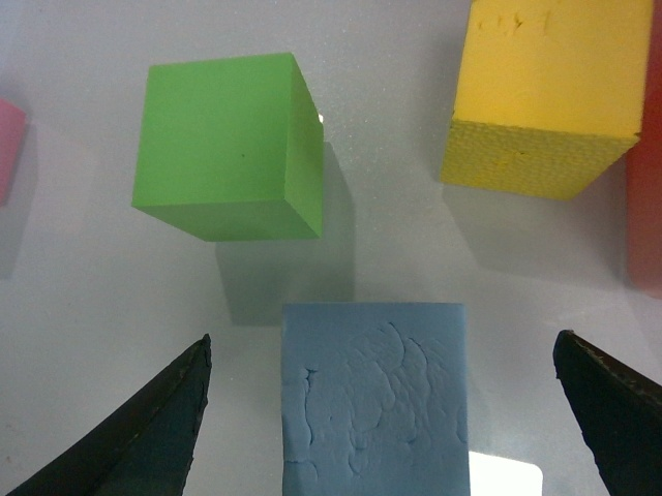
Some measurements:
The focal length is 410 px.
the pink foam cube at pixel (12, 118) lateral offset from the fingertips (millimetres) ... left 200
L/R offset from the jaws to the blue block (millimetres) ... right 5
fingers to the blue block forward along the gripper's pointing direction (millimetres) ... 13
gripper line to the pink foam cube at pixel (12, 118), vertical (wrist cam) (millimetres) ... up 17
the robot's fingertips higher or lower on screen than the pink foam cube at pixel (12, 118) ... lower
